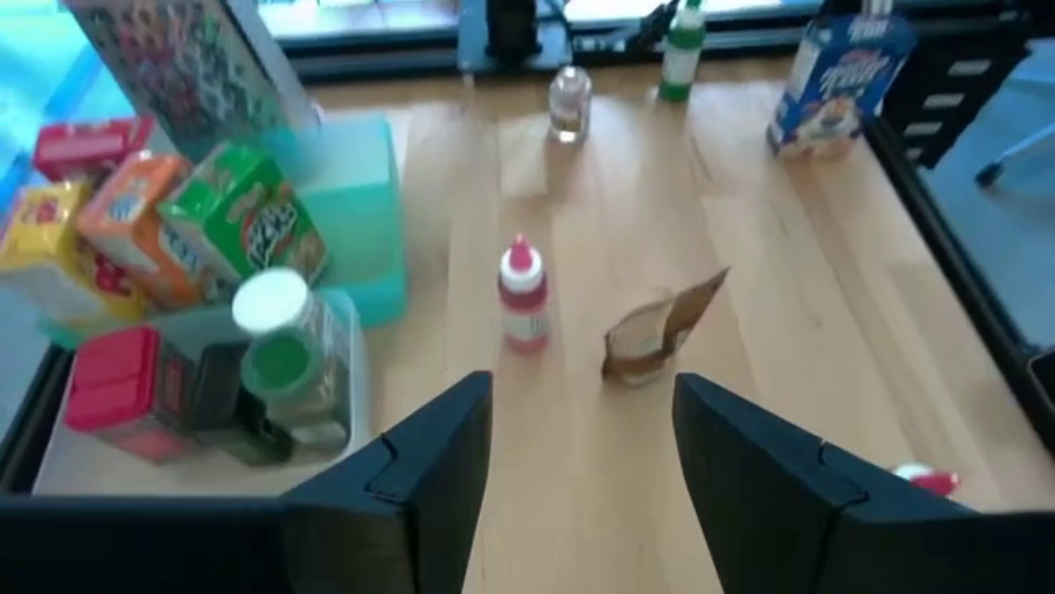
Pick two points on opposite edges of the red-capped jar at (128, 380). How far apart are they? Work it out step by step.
Actual size ≈ 8.2 cm
Edge pixels: (126, 331), (131, 454)
Apparent size = sqrt((131 - 126)^2 + (454 - 331)^2) = 123 px
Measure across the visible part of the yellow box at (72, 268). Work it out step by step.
Actual size ≈ 9.2 cm
Edge pixels: (69, 183), (74, 322)
Apparent size = sqrt((74 - 69)^2 + (322 - 183)^2) = 139 px
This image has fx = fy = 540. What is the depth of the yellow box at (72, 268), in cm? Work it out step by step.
Distance from the camera = focal length * actual size / apparent size = 540 * 9.2 / 139 = 35.7 cm
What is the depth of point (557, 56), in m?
0.591
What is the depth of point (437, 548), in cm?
6.9
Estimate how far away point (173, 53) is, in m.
0.425
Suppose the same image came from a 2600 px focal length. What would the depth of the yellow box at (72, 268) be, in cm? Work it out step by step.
Distance from the camera = focal length * actual size / apparent size = 2600 * 9.2 / 139 = 172.1 cm
